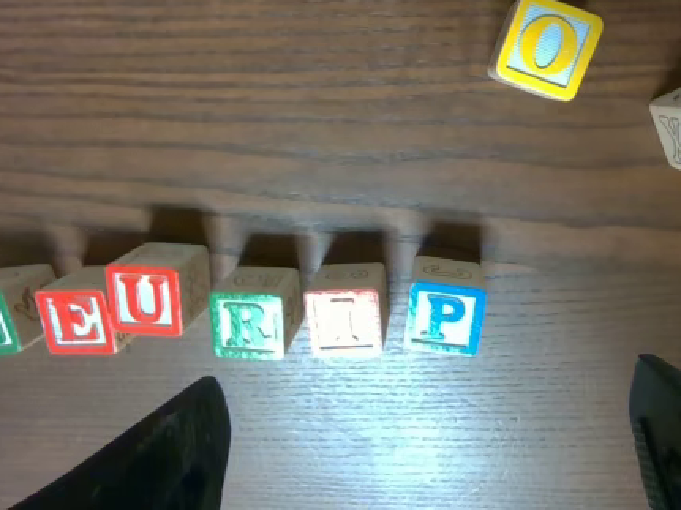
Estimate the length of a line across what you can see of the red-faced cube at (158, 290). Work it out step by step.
Actual size ≈ 4.0 cm
Endpoints: (158, 243), (158, 335)
Apparent size = 335 − 243 = 92 px
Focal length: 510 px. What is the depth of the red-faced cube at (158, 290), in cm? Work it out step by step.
Depth = focal length × actual size / apparent size = 510 × 4.0 / 92 = 22.2 cm
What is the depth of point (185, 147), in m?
0.222
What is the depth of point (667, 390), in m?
0.081
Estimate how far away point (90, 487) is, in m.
0.060
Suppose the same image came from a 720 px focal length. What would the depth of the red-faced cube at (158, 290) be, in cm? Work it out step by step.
Depth = focal length × actual size / apparent size = 720 × 4.0 / 92 = 31.3 cm
